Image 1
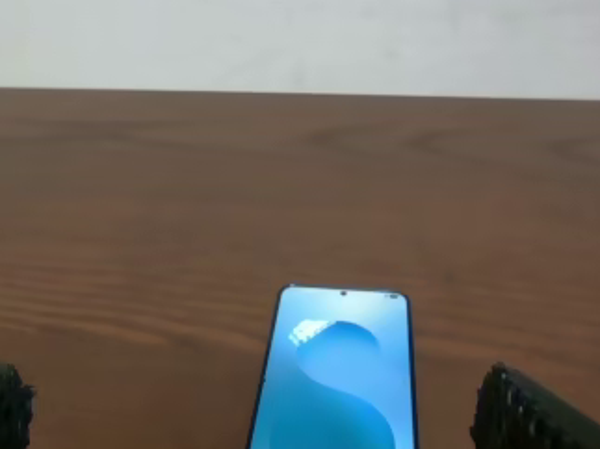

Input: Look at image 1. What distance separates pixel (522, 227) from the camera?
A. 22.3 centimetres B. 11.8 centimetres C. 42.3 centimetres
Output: C.
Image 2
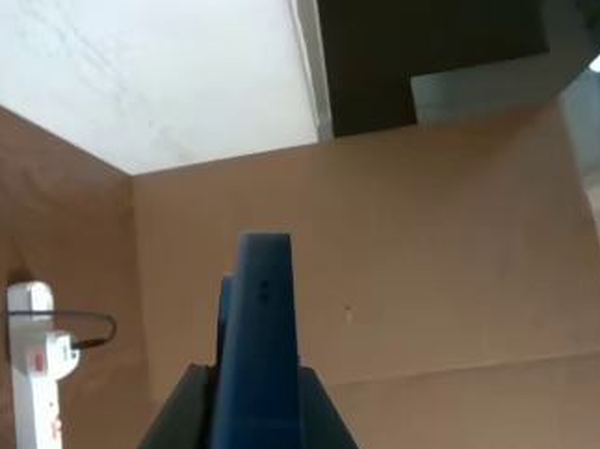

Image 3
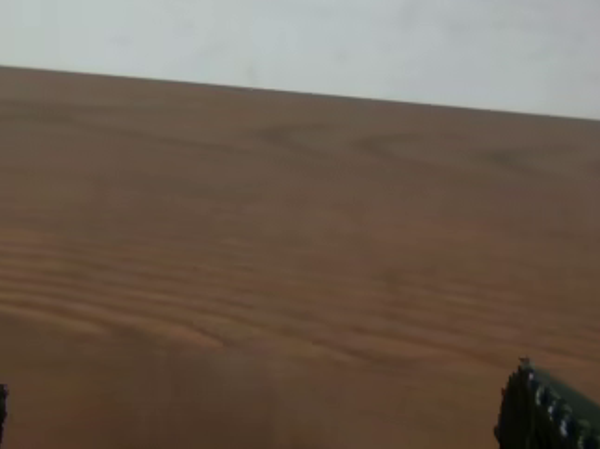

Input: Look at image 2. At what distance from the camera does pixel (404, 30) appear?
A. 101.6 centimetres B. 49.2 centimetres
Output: A.
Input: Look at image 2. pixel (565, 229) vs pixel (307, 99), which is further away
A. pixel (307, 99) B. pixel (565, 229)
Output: B.
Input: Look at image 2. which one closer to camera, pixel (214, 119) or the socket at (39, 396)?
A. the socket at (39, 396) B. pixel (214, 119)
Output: A.
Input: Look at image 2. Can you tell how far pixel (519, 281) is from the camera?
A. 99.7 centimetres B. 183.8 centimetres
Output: A.
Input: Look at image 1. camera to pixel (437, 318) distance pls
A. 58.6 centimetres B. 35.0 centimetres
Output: B.
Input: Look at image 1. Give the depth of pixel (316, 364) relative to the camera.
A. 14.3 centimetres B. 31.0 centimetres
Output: B.
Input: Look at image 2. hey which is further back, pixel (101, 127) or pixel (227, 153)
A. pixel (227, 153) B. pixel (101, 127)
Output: A.
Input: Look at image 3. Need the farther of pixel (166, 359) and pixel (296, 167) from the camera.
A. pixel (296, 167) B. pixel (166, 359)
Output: A.
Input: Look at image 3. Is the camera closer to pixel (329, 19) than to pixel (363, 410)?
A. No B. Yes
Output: A.
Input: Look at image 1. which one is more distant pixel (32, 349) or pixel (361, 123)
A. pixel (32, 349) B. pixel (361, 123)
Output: B.
